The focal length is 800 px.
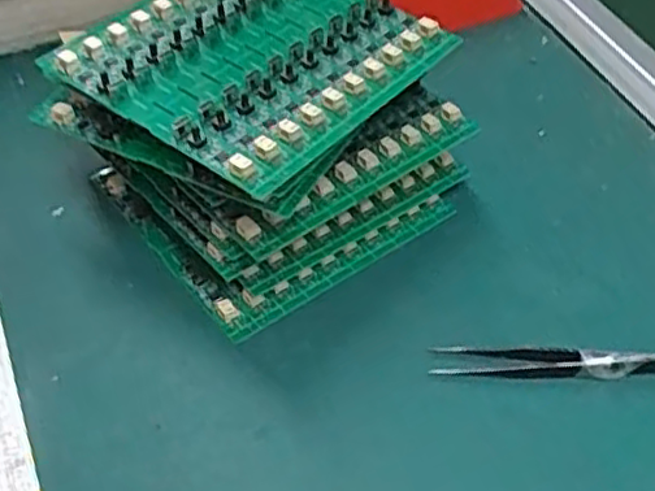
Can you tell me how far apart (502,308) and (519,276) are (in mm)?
26

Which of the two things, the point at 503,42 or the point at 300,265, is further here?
the point at 503,42

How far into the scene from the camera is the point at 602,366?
34.8 centimetres

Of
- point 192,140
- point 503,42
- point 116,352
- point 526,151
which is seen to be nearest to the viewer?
point 192,140

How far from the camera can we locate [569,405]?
341 millimetres

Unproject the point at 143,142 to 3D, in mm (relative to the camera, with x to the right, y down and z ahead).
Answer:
(-79, -44, 351)

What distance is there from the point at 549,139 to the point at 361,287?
0.158 m

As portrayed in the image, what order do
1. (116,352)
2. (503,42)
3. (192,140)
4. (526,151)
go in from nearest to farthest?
(192,140) → (116,352) → (526,151) → (503,42)

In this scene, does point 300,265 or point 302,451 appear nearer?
point 302,451

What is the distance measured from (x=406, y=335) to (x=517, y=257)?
8.1cm

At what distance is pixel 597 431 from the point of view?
1.083ft

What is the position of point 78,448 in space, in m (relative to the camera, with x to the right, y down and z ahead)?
(-0.104, 0.085, 0.330)

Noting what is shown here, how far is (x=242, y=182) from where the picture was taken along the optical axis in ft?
1.036

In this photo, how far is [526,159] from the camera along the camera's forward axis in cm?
45.2

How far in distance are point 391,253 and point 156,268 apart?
0.117 m

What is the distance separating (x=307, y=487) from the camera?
12.52 inches

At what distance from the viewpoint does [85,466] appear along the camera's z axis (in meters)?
0.322

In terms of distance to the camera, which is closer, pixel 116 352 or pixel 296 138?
pixel 296 138

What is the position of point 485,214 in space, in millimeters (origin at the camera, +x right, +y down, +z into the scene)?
(84, -16, 425)

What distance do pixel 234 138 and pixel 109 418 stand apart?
5.15 inches

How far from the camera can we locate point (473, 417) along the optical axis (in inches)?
13.37

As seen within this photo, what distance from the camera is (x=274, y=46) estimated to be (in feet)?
1.245

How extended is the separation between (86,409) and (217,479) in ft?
0.232
